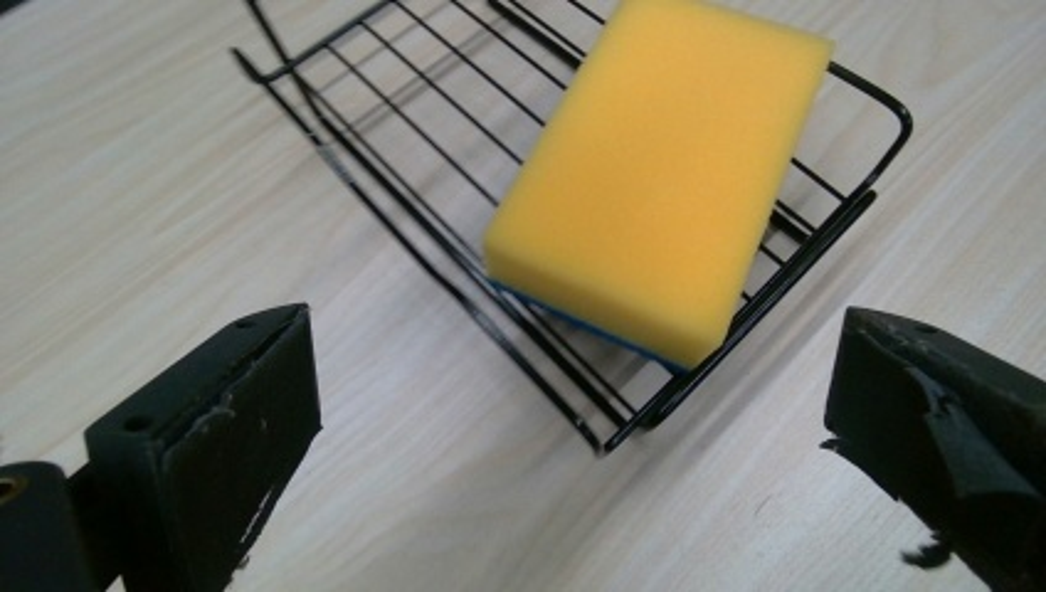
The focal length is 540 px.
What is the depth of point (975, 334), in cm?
19.6
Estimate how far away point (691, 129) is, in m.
0.155
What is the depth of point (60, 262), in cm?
22.4
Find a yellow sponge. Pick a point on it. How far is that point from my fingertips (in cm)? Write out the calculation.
Where the fingertips would meet: at (571, 326), depth ~ 11.2 cm
Yellow sponge: at (625, 228), depth ~ 14.4 cm
Ahead = object depth - fingertip depth = 14.4 - 11.2 = 3.2 cm
Right of the fingertips ~ 1.8 cm
Down from the fingertips ~ -2.5 cm
Straight-line distance = sqrt(ahead**2 + right**2 + down**2) = sqrt(3.2**2 + 1.8**2 + (-2.5)**2) = 4.4 cm
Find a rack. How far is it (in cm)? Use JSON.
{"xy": [420, 94], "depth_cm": 25.0}
